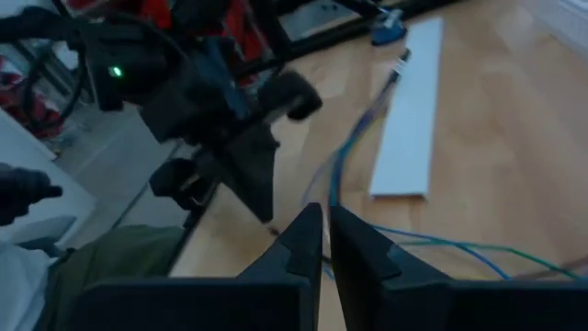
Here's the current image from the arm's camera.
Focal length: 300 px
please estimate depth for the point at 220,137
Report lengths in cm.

Approximately 27.2 centimetres.

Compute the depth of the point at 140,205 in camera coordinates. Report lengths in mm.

About 2073 millimetres.

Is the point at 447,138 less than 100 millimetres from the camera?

Nope.

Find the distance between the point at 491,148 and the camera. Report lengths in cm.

26.4 centimetres from the camera.

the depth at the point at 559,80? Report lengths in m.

I'd say 0.290 metres.

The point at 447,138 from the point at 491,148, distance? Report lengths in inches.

I'd say 1.6 inches.

